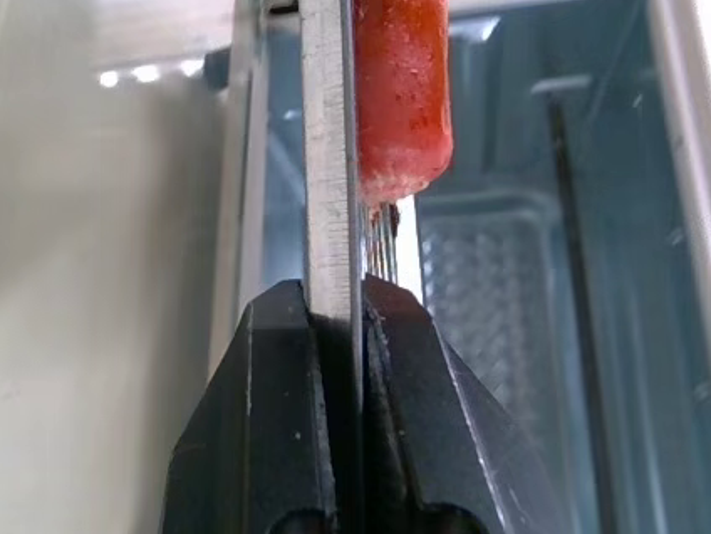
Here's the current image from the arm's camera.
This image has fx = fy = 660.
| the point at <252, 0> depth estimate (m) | 0.246 |
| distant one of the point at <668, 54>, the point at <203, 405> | point at <668, 54> |
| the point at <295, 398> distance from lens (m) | 0.064 |
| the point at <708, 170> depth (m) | 0.238 |
